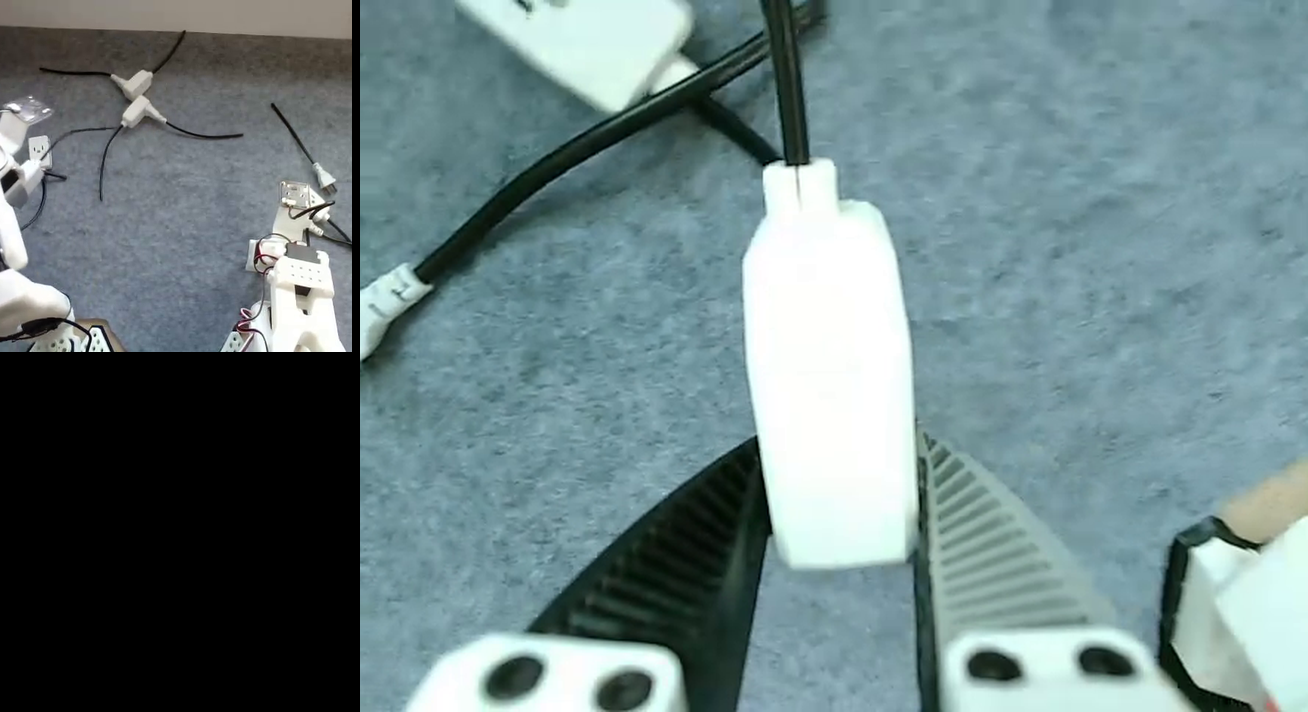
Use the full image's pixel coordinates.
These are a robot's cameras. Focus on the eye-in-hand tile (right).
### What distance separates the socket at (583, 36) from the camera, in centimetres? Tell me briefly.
The camera is separated from the socket at (583, 36) by 13.8 cm.

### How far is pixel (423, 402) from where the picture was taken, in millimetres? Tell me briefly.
The z-distance from the camera to pixel (423, 402) is 198 mm.

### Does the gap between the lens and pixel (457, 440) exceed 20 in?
no

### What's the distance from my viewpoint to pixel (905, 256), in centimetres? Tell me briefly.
The estimated depth of pixel (905, 256) from the camera is 18.1 cm.

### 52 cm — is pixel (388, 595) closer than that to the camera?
yes

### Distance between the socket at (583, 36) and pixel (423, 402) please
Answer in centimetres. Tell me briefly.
The real-world distance between the socket at (583, 36) and pixel (423, 402) is approximately 12.1 cm.

